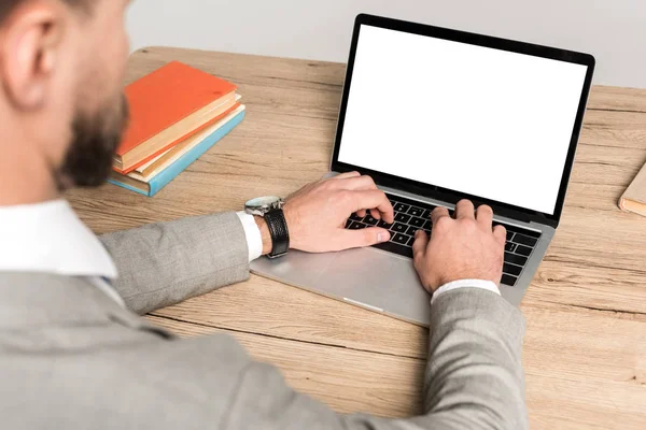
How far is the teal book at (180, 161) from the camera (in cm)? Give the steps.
Edges: (109, 182), (245, 111)
Physical span ≈ 28.2 cm
Span in pixels = sqrt((245 - 109)^2 + (182 - 111)^2) = 153 px
Focal length ≈ 810 px
Depth = focal length * physical span / span in pixels = 810 * 28.2 / 153 = 149.3 cm
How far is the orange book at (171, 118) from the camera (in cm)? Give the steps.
Edges: (113, 165), (235, 86)
Physical span ≈ 28.3 cm
Span in pixels = sqrt((235 - 113)^2 + (165 - 86)^2) = 145 px
Depth = focal length * physical span / span in pixels = 810 * 28.3 / 145 = 158.1 cm
